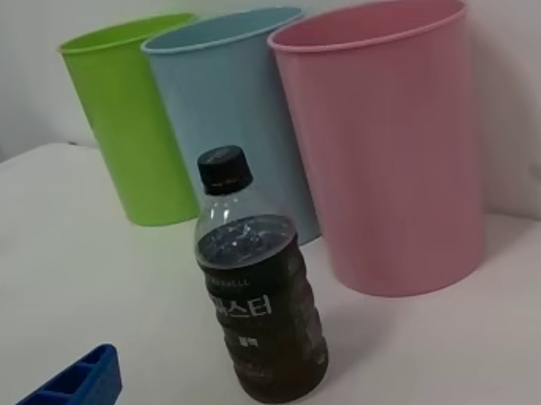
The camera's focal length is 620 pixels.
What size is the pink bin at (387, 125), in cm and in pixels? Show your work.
Physical size ≈ 26.7 cm
Edges: (364, 3), (401, 294)
Size in the image = √((401 − 364)² + (294 − 3)²) = 293 px
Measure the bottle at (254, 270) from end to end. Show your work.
Physical size ≈ 18.4 cm
Edges: (214, 149), (297, 397)
Size in the image = √((297 − 214)² + (397 − 149)²) = 262 px
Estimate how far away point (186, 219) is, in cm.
75.2
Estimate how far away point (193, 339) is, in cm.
52.8
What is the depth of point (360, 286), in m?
0.54
